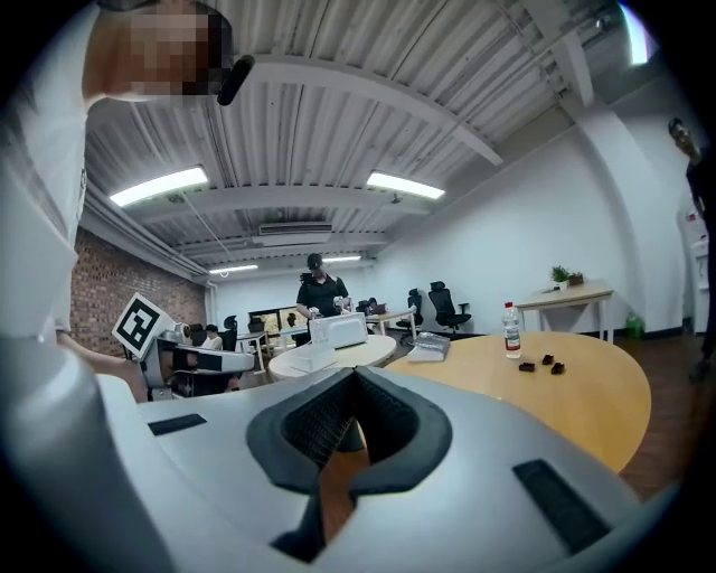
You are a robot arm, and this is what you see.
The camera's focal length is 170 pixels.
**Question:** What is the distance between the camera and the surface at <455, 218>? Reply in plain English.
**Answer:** The depth of the surface at <455, 218> is 2.80 m.

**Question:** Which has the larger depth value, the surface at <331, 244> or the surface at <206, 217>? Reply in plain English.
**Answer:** When the surface at <331, 244> and the surface at <206, 217> are compared by camera distance, the farther is the surface at <331, 244>.

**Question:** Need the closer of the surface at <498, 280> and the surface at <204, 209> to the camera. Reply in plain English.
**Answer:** Of the two, the surface at <498, 280> and the surface at <204, 209>, the one nearest the camera is the surface at <204, 209>.

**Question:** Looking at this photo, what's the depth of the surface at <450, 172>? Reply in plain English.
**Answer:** The estimated depth of the surface at <450, 172> from the camera is 2.47 m.

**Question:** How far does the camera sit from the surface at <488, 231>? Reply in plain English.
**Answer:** Along the camera's viewing axis, the surface at <488, 231> is 2.28 m out.

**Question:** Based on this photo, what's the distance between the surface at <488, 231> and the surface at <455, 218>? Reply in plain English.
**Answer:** The direct distance between the surface at <488, 231> and the surface at <455, 218> works out to 0.69 m.

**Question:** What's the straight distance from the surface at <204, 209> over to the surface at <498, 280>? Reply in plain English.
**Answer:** A straight line from the surface at <204, 209> to the surface at <498, 280> would be 4.53 m long.

